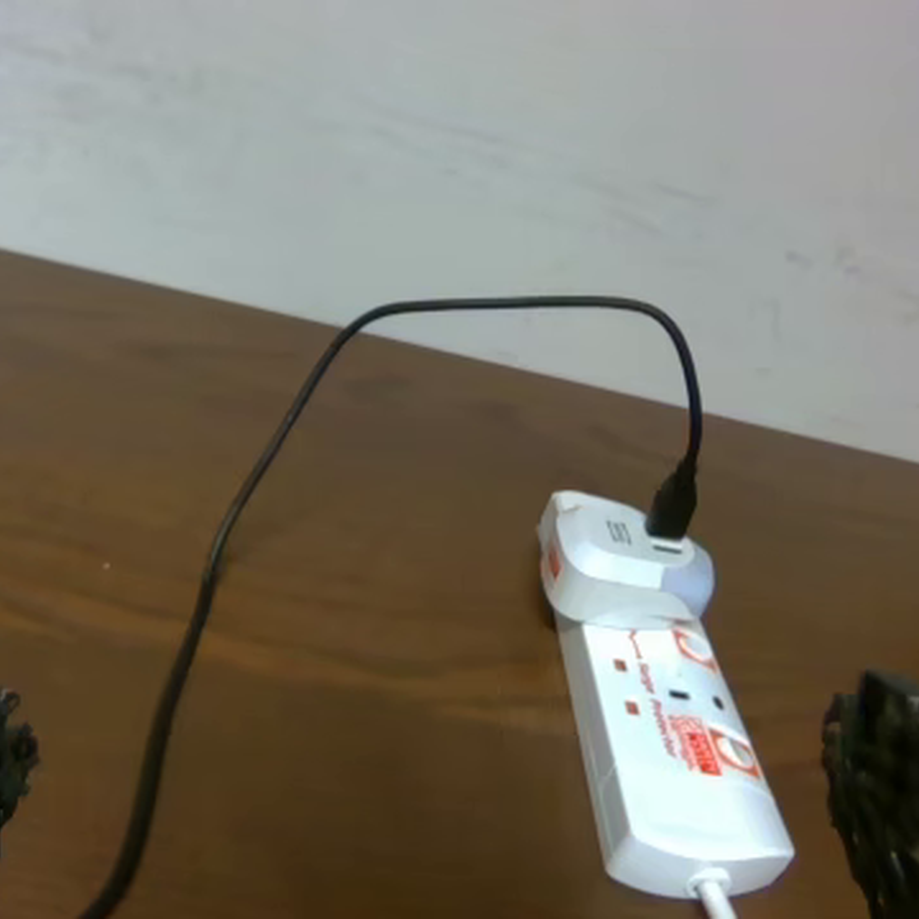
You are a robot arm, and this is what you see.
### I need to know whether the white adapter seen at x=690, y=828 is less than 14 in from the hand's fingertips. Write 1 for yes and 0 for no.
1

